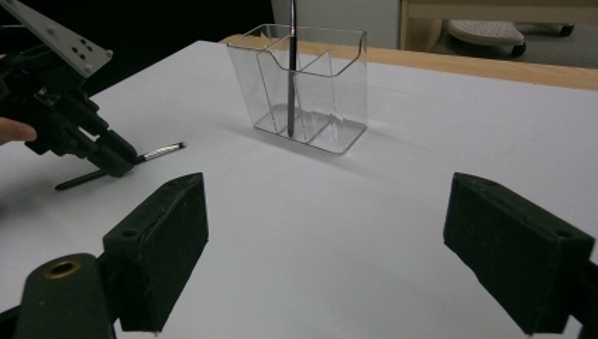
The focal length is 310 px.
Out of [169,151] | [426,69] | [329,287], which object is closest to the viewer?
[329,287]

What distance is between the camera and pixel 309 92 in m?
0.274

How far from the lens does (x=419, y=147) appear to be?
297mm

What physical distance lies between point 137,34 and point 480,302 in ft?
4.995

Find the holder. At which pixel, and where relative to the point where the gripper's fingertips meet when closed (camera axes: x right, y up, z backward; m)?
(332,78), offset (0.019, 0.080, -0.137)

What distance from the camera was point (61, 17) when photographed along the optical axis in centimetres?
107.9

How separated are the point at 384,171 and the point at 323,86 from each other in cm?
9.4

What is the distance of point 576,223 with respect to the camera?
0.211 metres

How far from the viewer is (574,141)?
267 mm

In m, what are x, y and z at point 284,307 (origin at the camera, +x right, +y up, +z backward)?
(-0.009, -0.092, -0.204)

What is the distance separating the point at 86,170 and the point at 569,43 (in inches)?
84.03

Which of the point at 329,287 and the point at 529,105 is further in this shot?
the point at 529,105

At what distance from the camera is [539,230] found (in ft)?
0.216

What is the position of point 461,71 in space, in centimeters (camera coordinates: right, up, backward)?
(23.0, 13.7, -42.8)

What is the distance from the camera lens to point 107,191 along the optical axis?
1.075 ft

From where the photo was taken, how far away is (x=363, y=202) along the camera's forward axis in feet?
0.845

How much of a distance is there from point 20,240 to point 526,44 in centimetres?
213.3

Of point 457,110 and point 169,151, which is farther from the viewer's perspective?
point 169,151
